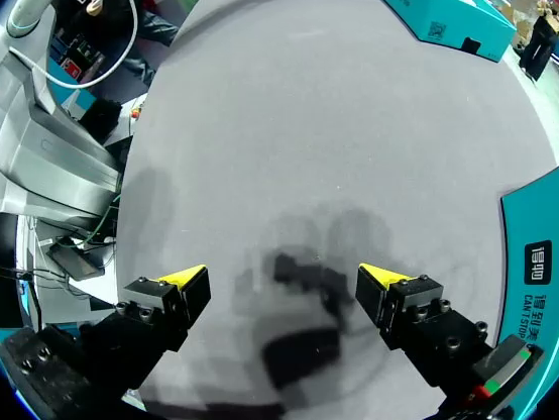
depth of the spot at <375, 216>: 0.230 m
true distance the spot at <448, 237> to the spot at <289, 102>: 0.289 m
the spot at <414, 66>–the spot at <438, 226> distance: 0.286 m
the spot at <414, 66> camera depth: 0.261 m
true distance the spot at <238, 31> to the spot at <216, 221>: 0.424 m
range to the spot at <238, 31>: 0.352 m
